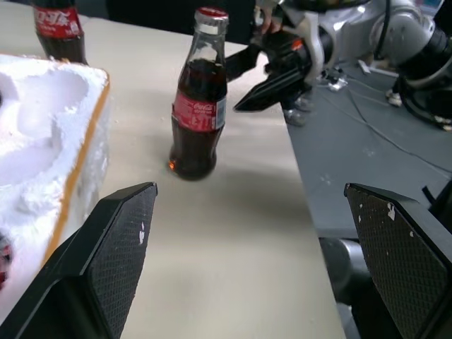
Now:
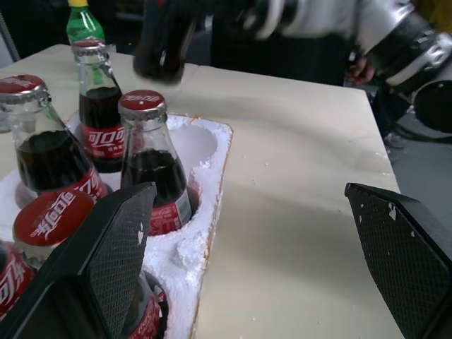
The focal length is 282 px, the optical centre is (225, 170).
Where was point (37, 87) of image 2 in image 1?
out of view
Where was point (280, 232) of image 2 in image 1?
[173, 182]
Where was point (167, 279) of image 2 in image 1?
[12, 228]
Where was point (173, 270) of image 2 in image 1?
[20, 218]
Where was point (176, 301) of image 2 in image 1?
[22, 248]
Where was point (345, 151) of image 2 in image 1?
hidden
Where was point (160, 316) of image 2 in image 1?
[0, 267]
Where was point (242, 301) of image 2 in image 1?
hidden
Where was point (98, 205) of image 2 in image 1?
on the gripper
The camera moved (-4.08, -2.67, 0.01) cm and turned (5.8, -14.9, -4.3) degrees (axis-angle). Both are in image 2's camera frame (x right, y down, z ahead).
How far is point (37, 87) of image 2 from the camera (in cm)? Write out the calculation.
In image 1: out of view, so can't triangulate
Depth by eye ≈ 17.3 cm
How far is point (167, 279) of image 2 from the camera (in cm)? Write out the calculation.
In image 1: (12, 228)
Lens distortion: small
Corrected for the turn = (12, 228) rotated by (-5.8, 14.9, 4.3) degrees = (103, 236)
Disparity in x = 103 - 167 = -64 px
Pixels from centre = 103 - 225 = -122 px
Depth = (focal length × move right - pixels from centre × move ahead) / disparity = (282 × (-4.08) - (-122) × 0.01) / (-64) = (-1150.56 - (-1.22)) / (-64) = -1149.34 / (-64) = 18.0 cm
